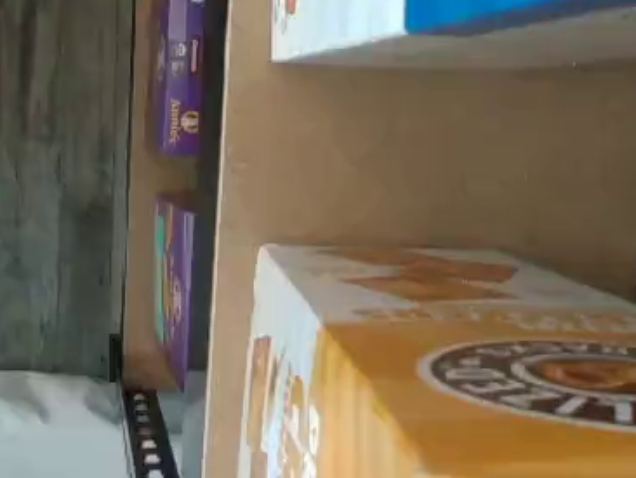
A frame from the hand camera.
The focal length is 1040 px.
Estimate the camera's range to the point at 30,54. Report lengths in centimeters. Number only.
99.0
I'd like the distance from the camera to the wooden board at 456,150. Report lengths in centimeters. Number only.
32.2
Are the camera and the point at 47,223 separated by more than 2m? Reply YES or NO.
NO.
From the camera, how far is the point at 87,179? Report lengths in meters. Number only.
1.015
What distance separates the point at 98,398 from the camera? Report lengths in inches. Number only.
38.5
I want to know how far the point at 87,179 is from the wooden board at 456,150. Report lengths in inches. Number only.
29.2
